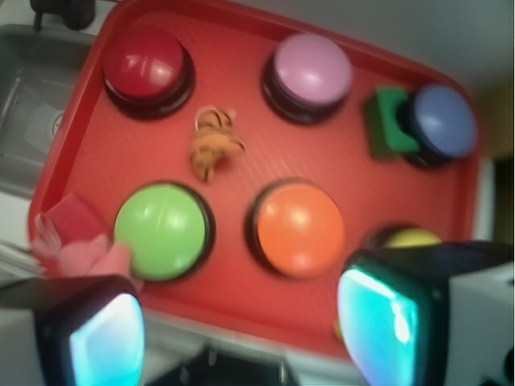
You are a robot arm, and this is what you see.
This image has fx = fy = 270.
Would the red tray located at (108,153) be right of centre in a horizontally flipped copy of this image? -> yes
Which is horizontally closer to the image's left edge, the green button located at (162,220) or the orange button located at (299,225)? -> the green button
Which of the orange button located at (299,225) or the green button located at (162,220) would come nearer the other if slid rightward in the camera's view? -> the green button
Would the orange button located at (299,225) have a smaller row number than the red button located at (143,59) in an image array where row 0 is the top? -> no
